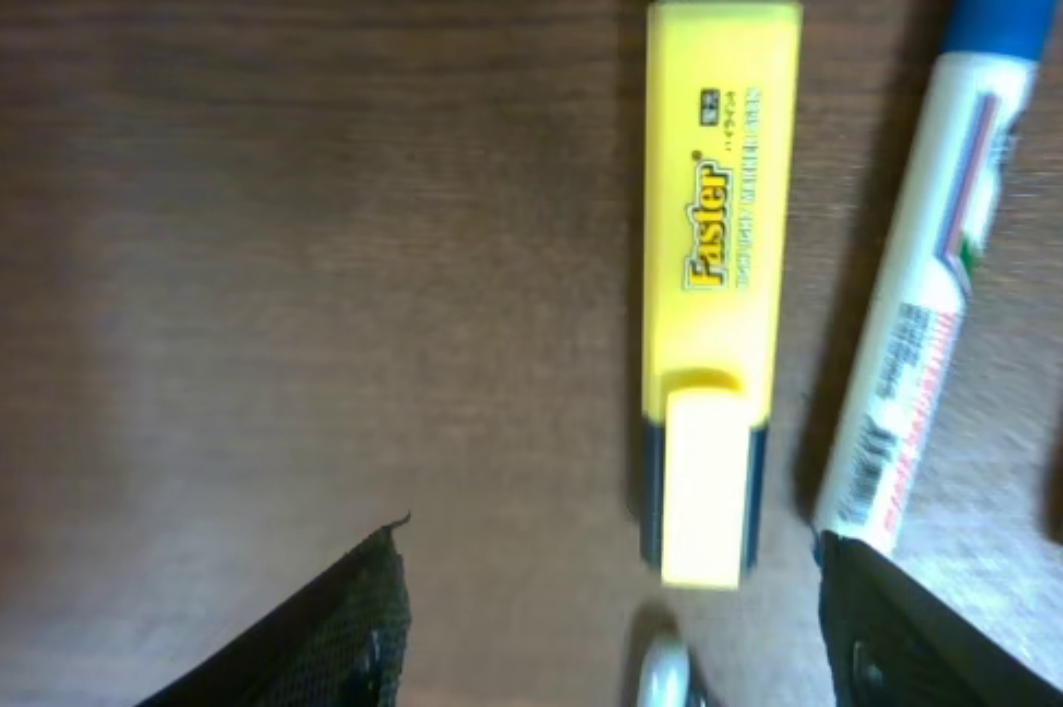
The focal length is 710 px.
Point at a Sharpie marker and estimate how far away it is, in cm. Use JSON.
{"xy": [1005, 9], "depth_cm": 11.3}
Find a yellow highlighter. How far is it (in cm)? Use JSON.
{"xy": [723, 16], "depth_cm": 11.6}
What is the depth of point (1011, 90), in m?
0.116
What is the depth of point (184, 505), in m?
0.164
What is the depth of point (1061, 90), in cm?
12.9
